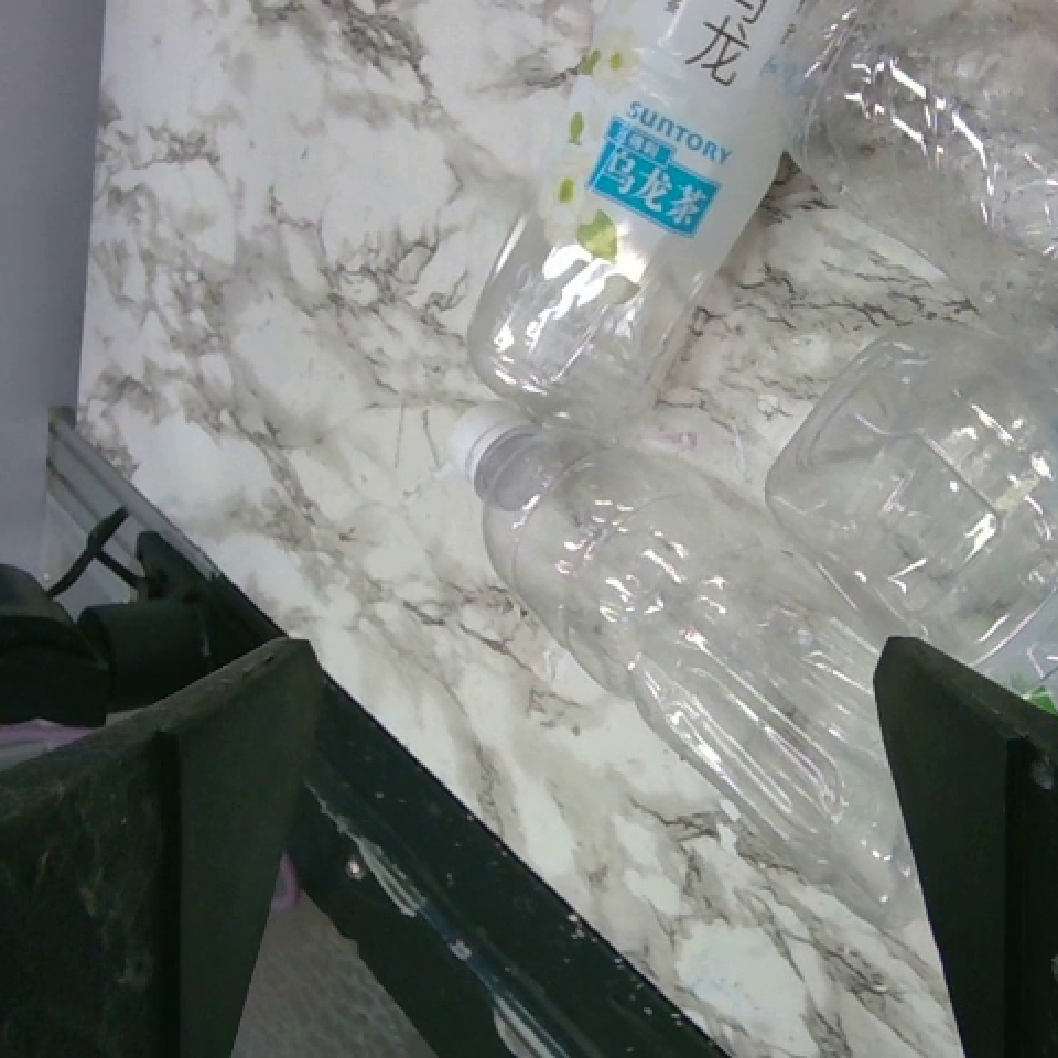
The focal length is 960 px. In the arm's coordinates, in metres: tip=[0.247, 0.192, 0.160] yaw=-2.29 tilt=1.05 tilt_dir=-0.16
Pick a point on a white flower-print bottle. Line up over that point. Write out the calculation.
White flower-print bottle: pixel (671, 131)
Where the gripper would land: (867, 600)
Offset right in the image ≈ -0.057 m
Offset up in the image ≈ 0.117 m
Image right, in the arm's axes = (cos(yaw), sin(yaw)) = (cos(-2.29), sin(-2.29)) = (-0.659, -0.752)
Image up, in the arm's axes = (-sin(yaw), cos(yaw)) = (0.752, -0.659)
Move = offset right · image right + offset up · image up = -0.057 · (-0.659, -0.752) + 0.117 · (0.752, -0.659) = (0.126, -0.034) m
Target = tip + move = (0.247, 0.192) + (0.126, -0.034) = (0.373, 0.158) m
Distance to move = √(0.126² + (-0.034)²) = 0.131 m
Lined up to begin with (within 0.02 m)? 0.131 ≥ 0.02, so no
